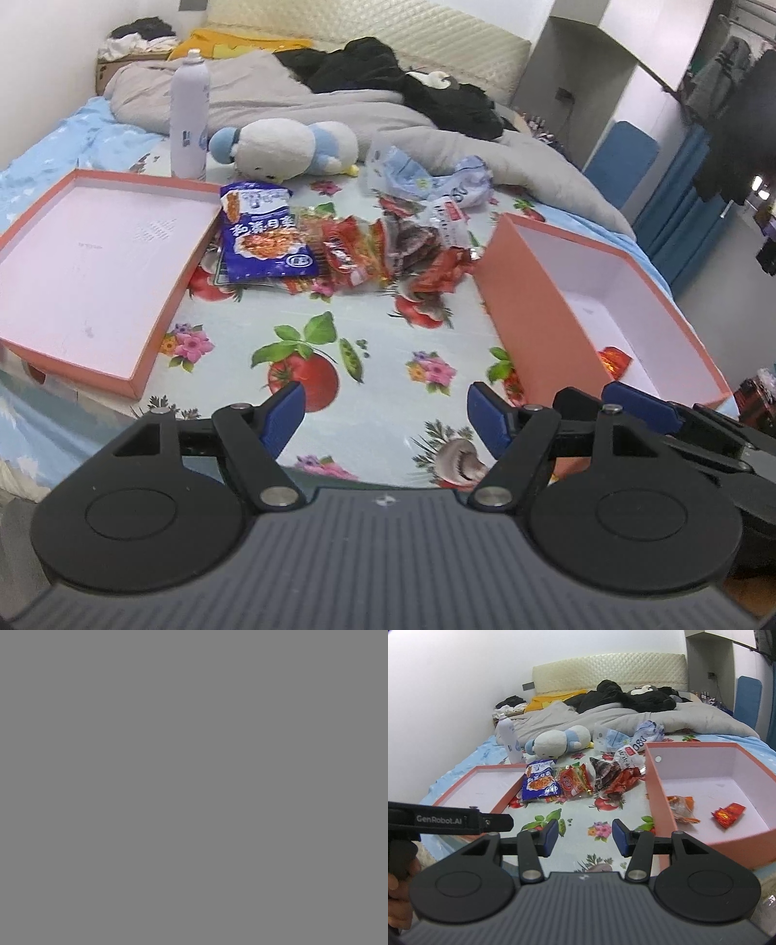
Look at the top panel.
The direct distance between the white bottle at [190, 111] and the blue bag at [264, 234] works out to 22 cm.
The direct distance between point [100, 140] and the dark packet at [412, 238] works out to 71 cm.
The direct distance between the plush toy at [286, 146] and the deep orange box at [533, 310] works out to 42 cm.
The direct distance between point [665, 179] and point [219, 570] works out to 280 cm.
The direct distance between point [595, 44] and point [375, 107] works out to 181 cm.
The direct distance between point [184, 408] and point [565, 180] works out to 103 cm.
